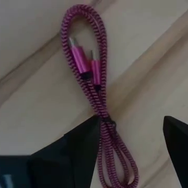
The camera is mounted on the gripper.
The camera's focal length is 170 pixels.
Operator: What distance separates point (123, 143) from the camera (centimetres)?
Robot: 13.9
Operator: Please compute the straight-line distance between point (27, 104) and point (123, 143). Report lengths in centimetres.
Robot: 8.0
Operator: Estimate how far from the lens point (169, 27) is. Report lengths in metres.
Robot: 0.131
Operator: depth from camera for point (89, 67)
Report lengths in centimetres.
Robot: 11.8
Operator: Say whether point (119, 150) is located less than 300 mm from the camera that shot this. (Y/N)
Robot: Y
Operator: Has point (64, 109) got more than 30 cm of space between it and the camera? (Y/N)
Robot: N
